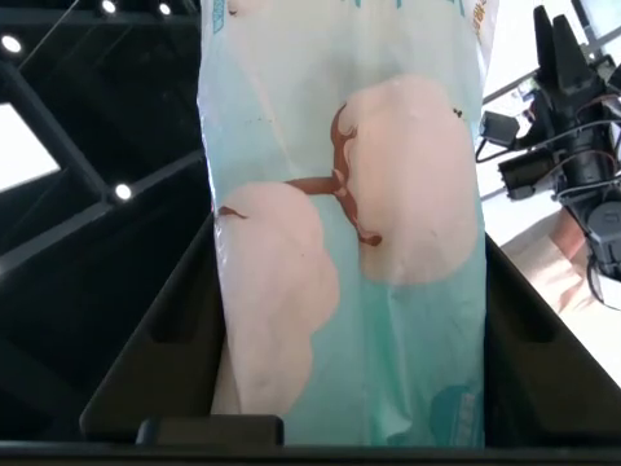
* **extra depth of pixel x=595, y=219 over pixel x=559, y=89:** 8.9 cm
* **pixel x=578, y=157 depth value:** 52.1 cm
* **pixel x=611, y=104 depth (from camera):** 48.7 cm
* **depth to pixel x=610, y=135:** 50.3 cm
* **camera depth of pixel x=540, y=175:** 54.7 cm
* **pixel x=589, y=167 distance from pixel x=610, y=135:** 4.2 cm
